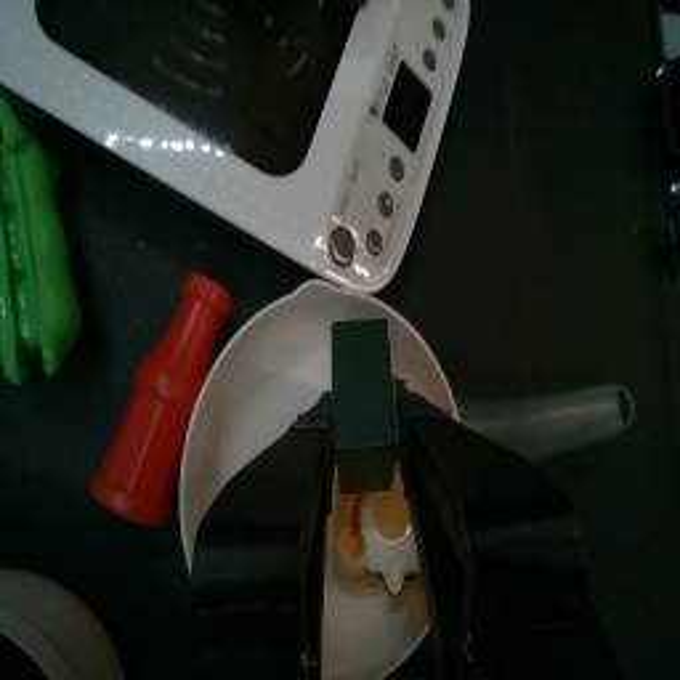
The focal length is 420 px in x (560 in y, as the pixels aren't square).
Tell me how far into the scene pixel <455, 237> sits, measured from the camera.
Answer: Approx. 0.216 m
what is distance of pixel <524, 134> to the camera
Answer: Approx. 0.231 m
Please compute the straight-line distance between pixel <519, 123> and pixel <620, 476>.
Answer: Approx. 0.157 m
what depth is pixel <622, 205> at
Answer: Approx. 0.241 m
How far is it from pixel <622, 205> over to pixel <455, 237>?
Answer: Approx. 0.110 m
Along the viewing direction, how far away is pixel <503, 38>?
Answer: Approx. 0.234 m
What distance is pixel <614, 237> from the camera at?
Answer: Approx. 0.238 m
